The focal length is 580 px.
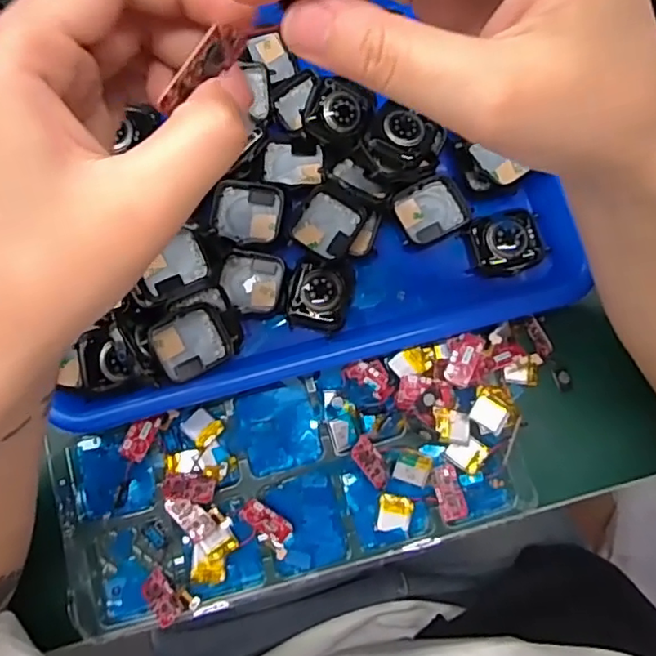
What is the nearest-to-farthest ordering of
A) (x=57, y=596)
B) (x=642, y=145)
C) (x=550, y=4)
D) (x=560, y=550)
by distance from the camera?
1. (x=550, y=4)
2. (x=642, y=145)
3. (x=57, y=596)
4. (x=560, y=550)

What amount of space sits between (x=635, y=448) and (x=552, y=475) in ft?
0.153

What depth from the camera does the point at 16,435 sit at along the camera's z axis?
202 millimetres

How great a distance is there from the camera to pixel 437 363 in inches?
13.52

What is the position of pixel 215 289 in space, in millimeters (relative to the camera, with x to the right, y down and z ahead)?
(-65, -22, 330)

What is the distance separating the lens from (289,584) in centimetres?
33.4

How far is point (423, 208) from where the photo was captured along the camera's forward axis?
359mm

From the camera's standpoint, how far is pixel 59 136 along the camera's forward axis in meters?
0.136

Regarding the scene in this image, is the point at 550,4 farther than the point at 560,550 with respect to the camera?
No

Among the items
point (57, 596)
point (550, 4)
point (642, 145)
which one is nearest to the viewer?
point (550, 4)

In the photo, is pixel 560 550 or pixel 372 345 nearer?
pixel 372 345

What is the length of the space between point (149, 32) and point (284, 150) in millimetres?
199

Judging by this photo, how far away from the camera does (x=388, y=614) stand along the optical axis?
1.520 ft

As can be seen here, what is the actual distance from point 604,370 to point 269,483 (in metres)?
0.207

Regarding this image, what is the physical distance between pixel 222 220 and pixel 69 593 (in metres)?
0.228

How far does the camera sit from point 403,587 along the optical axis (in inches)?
19.37

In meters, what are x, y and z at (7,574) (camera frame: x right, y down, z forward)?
(-0.147, 0.113, 0.266)

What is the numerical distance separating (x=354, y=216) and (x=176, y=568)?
227mm

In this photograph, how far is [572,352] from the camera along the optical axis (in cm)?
36.2

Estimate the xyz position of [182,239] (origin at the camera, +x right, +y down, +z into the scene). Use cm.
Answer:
(-8.4, -5.1, 32.8)

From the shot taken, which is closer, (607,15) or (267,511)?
(607,15)

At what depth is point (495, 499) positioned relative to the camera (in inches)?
13.75

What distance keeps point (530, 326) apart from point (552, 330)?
1.4 centimetres
